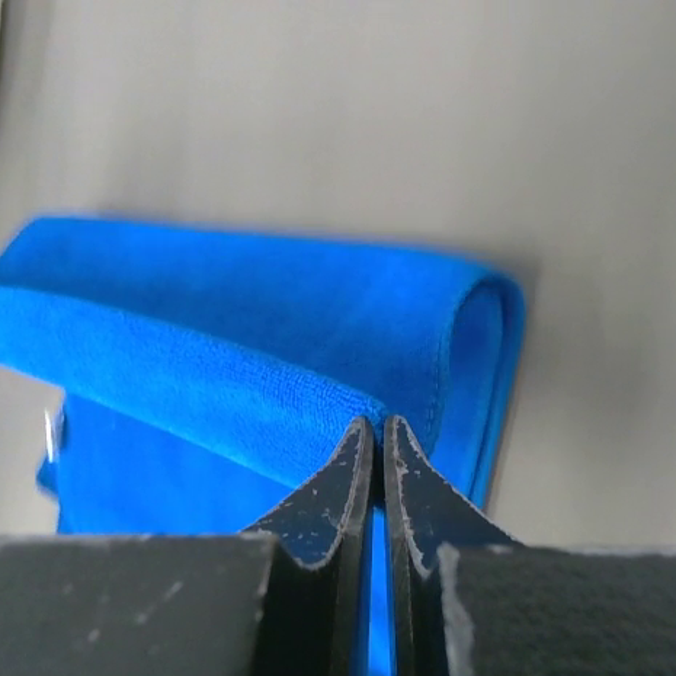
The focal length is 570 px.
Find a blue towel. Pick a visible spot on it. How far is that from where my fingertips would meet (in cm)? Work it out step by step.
Where the fingertips would meet: pixel (381, 431), depth ≈ 14.9 cm
Blue towel: pixel (215, 359), depth ≈ 17.6 cm
Forward = object depth - fingertip depth = 17.6 - 14.9 = 2.7 cm
Right of the fingertips ≈ -5.2 cm
Down from the fingertips ≈ -1.8 cm
Distance = √(forward² + right² + down²) = √(2.7² + (-5.2)² + (-1.8)²) = 6.1 cm
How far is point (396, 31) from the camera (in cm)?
25.0
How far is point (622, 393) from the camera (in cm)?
20.1
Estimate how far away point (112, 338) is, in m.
0.20
